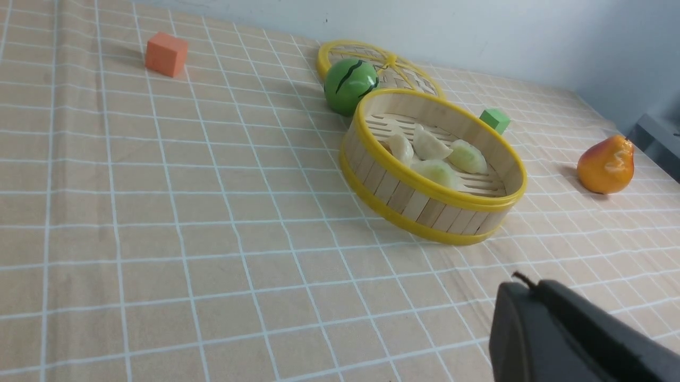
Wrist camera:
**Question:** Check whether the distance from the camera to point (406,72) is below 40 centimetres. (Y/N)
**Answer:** N.

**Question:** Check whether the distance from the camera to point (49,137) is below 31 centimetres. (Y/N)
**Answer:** N.

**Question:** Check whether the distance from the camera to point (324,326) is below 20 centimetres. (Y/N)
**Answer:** N.

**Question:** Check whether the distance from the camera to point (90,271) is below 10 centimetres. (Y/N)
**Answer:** N.

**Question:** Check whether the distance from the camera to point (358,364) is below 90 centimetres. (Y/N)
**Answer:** Y.

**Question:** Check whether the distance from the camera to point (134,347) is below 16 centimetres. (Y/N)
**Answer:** N.

